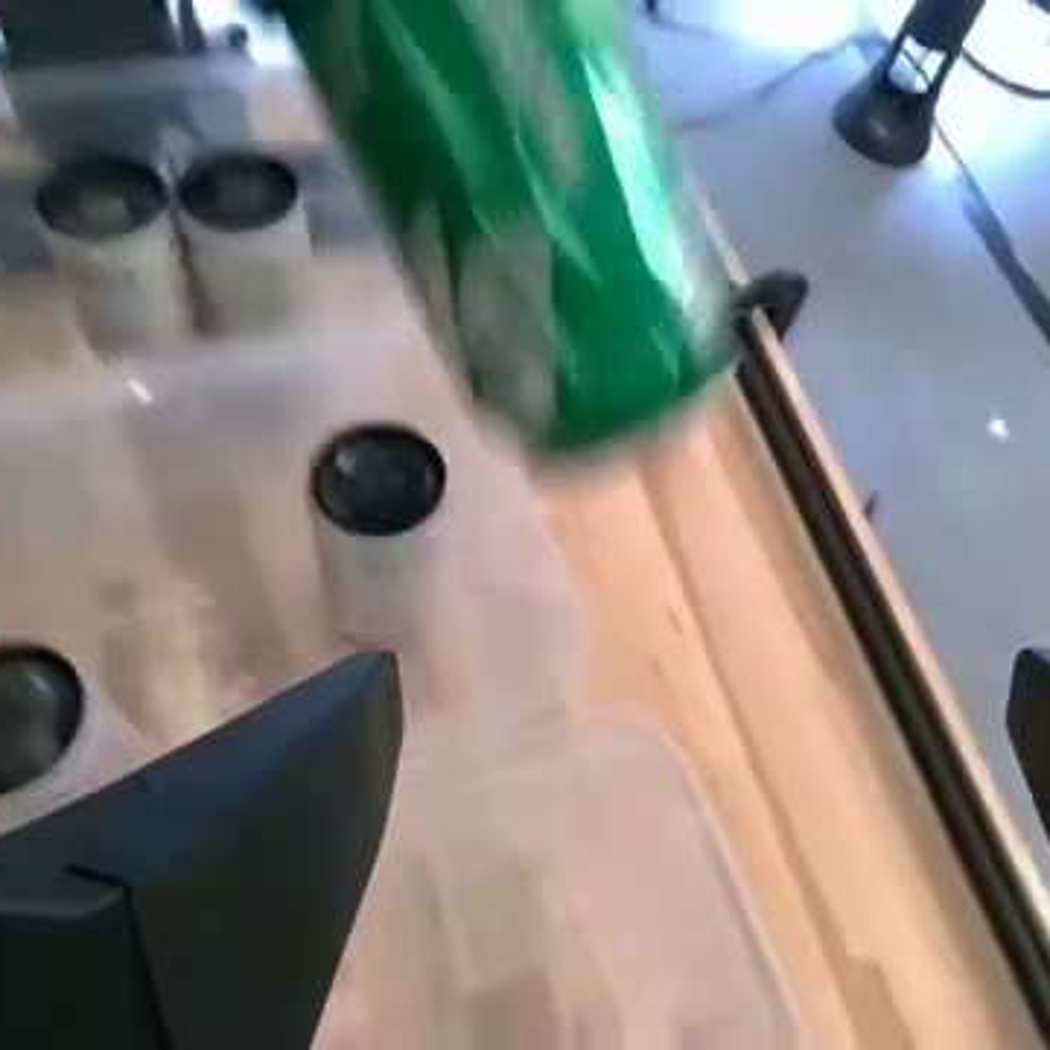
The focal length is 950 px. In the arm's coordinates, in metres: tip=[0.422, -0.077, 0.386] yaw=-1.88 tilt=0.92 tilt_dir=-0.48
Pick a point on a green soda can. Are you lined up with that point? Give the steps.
Green soda can: pixel (491, 118)
Where the gripper would land if lowered vertically: (470, 995)
Offset right in the picture ~ -0.033 m, ignoring height (the point only appears right of the landing spot because of the viewpoint)
Offset up in the picture ~ 0.114 m
Picture right, in the arm's axes = (cos(yaw), sin(yaw)) = (cos(-1.88), sin(-1.88)) = (-0.304, -0.953)
Picture up, in the arm's axes = (-sin(yaw), cos(yaw)) = (0.953, -0.304)
Move = offset right * picture right + offset up * picture up = -0.033 * (-0.304, -0.953) + 0.114 * (0.953, -0.304) = (0.119, -0.003) m
Target = tip + move = (0.422, -0.077) + (0.119, -0.003) = (0.541, -0.080) m
Distance to move = sqrt(0.119**2 + (-0.003)**2) = 0.119 m
Lined up (within 0.02 m)? 0.119 >= 0.02, so no
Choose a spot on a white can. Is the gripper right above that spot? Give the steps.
White can: pixel (374, 479)
Where the gripper would land if lowered vertically: (470, 995)
Offset right in the picture ~ -0.065 m
Offset up in the picture ~ 0.170 m
Picture right, in the arm's axes = (cos(yaw), sin(yaw)) = (cos(-1.88), sin(-1.88)) = (-0.304, -0.953)
Picture up, in the arm's axes = (-sin(yaw), cos(yaw)) = (0.953, -0.304)
Move = offset right * picture right + offset up * picture up = -0.065 * (-0.304, -0.953) + 0.170 * (0.953, -0.304) = (0.182, 0.010) m
Target = tip + move = (0.422, -0.077) + (0.182, 0.010) = (0.604, -0.067) m
Distance to move = sqrt(0.182**2 + 0.010**2) = 0.182 m
Lined up (within 0.02 m)? 0.182 >= 0.02, so no
